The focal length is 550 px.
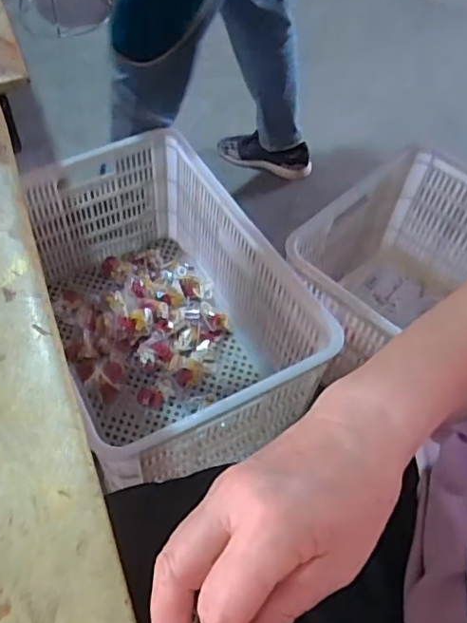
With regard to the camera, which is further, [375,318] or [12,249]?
[375,318]

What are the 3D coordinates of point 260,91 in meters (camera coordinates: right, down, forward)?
(0.061, -0.530, 1.347)

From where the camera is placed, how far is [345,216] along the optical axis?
1144 mm

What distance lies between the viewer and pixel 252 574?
224 millimetres

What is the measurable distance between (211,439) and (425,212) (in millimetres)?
698

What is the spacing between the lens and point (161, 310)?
120.4 centimetres

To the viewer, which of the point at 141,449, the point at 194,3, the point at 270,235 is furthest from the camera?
the point at 270,235

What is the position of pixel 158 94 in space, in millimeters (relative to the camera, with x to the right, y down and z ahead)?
(-153, -435, 1094)

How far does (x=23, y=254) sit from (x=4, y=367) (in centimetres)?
9.3

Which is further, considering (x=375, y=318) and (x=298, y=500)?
(x=375, y=318)

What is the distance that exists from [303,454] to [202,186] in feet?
2.99

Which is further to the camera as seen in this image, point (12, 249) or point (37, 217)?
point (37, 217)

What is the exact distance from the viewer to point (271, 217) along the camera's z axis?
1.61 m

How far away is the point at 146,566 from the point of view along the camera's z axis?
40.5 cm

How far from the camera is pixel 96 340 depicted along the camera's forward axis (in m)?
1.18

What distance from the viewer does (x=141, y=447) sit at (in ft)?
2.47

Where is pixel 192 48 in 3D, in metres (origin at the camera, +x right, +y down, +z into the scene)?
(-0.079, -0.493, 1.032)

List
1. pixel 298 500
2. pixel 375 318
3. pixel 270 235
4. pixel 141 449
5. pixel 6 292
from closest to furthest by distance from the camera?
pixel 298 500
pixel 6 292
pixel 141 449
pixel 375 318
pixel 270 235

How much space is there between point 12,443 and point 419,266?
1166 millimetres

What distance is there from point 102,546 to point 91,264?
1.07 metres

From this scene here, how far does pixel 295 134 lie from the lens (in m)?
1.48

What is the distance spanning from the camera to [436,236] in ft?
4.16

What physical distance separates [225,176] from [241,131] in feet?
0.99
